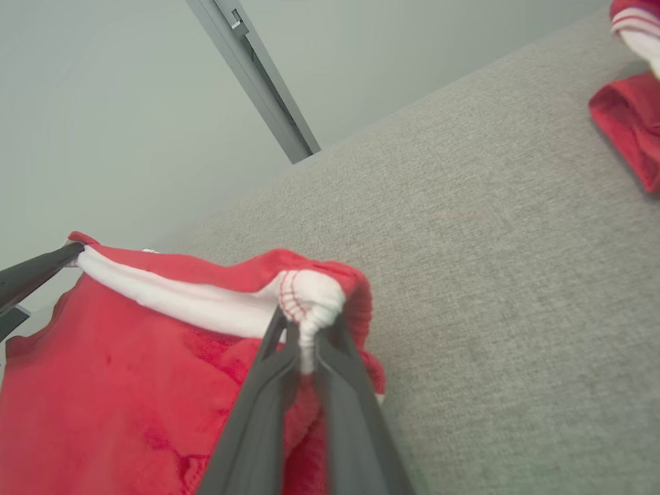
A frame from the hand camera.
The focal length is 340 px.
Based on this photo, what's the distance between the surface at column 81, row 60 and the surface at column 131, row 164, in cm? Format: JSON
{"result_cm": 19.8}
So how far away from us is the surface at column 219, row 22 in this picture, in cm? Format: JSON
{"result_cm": 55.2}
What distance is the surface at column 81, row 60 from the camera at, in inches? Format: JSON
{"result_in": 22.5}
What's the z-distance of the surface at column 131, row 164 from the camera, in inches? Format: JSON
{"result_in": 27.3}
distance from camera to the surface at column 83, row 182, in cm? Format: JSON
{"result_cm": 71.2}
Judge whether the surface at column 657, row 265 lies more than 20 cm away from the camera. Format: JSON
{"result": false}
